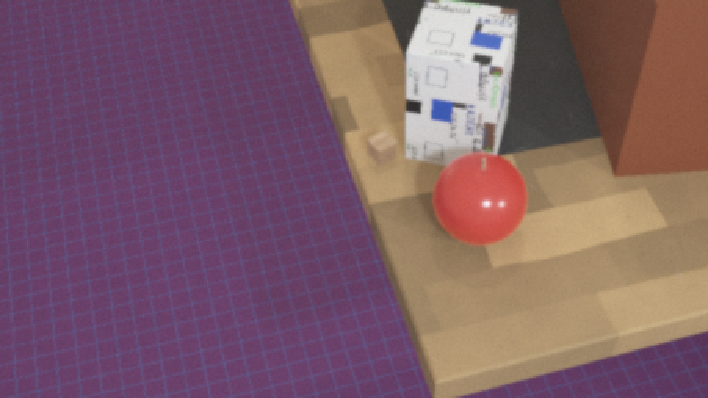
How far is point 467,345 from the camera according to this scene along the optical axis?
0.685 meters

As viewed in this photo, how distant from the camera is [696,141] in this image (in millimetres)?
757

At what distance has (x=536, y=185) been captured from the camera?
30.68 inches

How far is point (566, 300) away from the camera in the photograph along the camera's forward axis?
707 millimetres

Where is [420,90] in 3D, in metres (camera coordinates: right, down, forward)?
(0.050, -0.081, 0.741)

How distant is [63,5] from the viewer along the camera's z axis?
2373 mm

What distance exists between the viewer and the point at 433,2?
29.67 inches

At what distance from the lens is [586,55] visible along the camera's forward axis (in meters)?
0.842

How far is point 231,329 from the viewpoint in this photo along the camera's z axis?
5.778 ft

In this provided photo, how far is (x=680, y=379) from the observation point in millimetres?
1661
